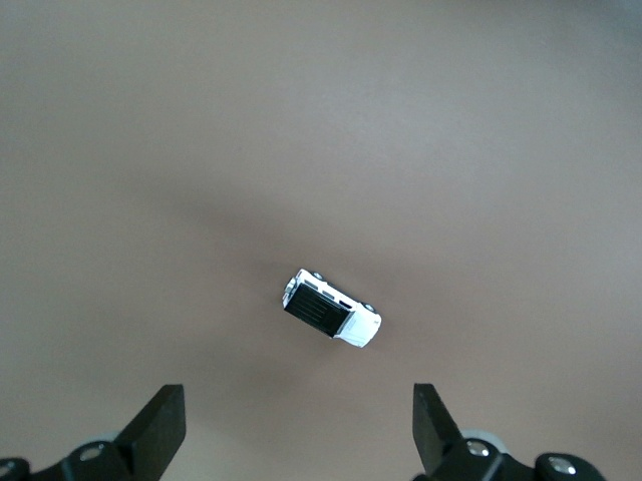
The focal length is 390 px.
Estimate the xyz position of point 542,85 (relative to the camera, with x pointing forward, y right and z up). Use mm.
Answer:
(452, 256, 187)

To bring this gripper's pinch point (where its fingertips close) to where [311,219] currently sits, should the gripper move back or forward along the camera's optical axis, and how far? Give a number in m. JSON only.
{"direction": "forward", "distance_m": 0.330}

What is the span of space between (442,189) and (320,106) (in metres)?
0.181

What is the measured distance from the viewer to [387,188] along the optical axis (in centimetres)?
48.3

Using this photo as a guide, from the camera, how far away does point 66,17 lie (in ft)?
1.489

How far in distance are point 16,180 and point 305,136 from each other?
37.6 cm

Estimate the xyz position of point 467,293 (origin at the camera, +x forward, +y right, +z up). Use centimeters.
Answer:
(50.6, 18.8, -6.3)

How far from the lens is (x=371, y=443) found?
55.7cm

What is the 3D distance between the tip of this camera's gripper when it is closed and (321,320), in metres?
0.308

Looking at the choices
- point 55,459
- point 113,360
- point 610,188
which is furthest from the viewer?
point 55,459

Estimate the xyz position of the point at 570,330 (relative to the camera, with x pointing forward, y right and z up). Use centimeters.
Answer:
(51.2, 32.7, -11.3)

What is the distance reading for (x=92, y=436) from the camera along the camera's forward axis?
0.569 metres

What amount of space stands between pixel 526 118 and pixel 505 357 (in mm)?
309

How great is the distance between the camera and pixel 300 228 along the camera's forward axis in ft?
1.631

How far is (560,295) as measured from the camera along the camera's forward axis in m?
0.503

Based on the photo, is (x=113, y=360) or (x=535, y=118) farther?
(x=113, y=360)

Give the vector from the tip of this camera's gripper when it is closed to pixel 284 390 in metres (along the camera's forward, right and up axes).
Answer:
(0.380, -0.045, -0.142)

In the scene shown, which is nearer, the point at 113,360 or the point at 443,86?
the point at 443,86

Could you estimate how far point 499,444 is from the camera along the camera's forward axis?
1.797ft

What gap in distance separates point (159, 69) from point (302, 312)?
0.337 metres

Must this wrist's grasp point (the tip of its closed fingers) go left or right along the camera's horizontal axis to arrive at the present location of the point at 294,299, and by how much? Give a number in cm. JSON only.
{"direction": "left", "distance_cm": 2.5}

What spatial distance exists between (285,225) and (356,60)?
21.5 centimetres

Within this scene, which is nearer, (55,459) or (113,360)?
(113,360)

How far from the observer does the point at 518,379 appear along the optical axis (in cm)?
52.9

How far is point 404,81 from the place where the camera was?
1.497 ft

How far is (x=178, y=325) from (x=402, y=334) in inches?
12.02

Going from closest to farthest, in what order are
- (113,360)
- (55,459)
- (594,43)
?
1. (594,43)
2. (113,360)
3. (55,459)
